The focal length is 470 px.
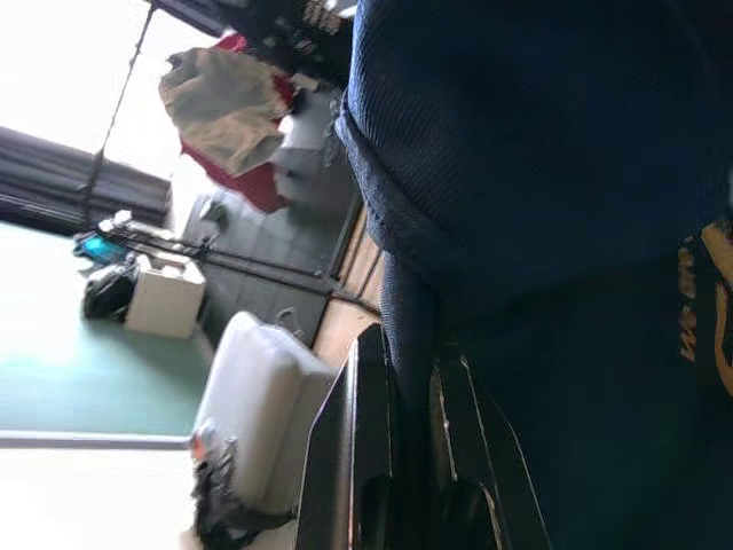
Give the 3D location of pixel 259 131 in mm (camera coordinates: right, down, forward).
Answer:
(-237, -307, 998)

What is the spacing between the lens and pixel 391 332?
85 mm

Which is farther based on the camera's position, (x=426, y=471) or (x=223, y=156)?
(x=223, y=156)

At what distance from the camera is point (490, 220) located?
86mm

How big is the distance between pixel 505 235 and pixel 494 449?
0.039 metres

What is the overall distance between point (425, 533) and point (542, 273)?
0.171 feet

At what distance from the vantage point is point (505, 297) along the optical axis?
91 mm

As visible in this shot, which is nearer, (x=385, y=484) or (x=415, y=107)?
(x=385, y=484)

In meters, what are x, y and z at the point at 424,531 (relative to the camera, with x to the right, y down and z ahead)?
(0.008, 0.039, 0.069)

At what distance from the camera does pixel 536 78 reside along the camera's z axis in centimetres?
8.6

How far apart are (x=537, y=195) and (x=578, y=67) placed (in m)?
0.025

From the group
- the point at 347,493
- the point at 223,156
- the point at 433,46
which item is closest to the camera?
the point at 347,493

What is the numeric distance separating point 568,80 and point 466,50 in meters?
0.020

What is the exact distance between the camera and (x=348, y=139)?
0.323ft

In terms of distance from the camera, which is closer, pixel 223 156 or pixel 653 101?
pixel 653 101

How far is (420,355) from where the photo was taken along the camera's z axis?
0.268 ft

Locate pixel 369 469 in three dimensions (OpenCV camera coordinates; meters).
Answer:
(0.000, 0.028, 0.065)

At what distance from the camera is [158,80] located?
999mm

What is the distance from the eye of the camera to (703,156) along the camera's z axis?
3.64 inches

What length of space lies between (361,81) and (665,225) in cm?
7.0

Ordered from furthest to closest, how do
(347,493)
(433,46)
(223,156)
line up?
(223,156), (433,46), (347,493)

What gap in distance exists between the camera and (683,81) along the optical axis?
87 millimetres
